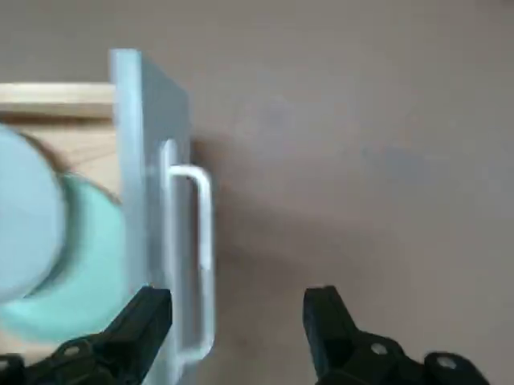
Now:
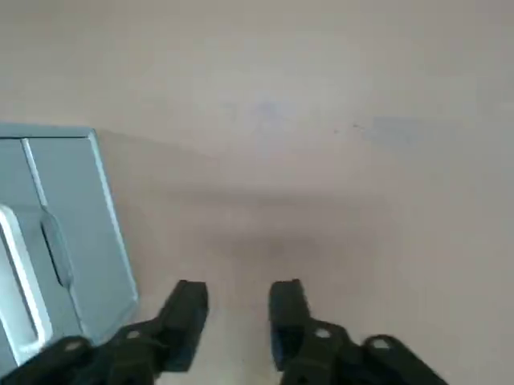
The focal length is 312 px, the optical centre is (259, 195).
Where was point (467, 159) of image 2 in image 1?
[477, 212]
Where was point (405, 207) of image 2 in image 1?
[402, 252]
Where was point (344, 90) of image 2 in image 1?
[357, 113]
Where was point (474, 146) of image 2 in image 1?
[485, 199]
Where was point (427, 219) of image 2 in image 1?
[424, 269]
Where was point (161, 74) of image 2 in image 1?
[162, 58]
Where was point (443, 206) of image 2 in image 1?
[443, 258]
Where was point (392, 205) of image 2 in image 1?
[388, 248]
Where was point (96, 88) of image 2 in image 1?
[86, 59]
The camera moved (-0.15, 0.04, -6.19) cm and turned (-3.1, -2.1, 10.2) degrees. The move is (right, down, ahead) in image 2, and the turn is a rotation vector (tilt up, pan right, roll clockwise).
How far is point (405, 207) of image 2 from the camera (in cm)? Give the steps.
Match in image 1: (402, 252)
Lens distortion: small
Corrected for the turn = (402, 252) rotated by (3.1, 2.1, -10.2) degrees = (422, 208)
Parallax in x = 422 - 405 = 17 px
Pixels from centre = 422 - 259 = 163 px
Depth = (focal length × move right - pixels from centre × move ahead) / parallax = (312 × (-0.15) - 163 × (-6.19)) / 17 = (-46.8 - (-1008.97)) / 17 = 962.17 / 17 = 56.6 cm
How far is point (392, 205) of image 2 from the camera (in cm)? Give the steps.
Match in image 1: (388, 248)
Lens distortion: small
Corrected for the turn = (388, 248) rotated by (3.1, 2.1, -10.2) degrees = (407, 207)
Parallax in x = 407 - 392 = 15 px
Pixels from centre = 407 - 259 = 148 px
Depth = (focal length × move right - pixels from centre × move ahead) / parallax = (312 × (-0.15) - 148 × (-6.19)) / 15 = (-46.8 - (-916.12)) / 15 = 869.32 / 15 = 58.0 cm
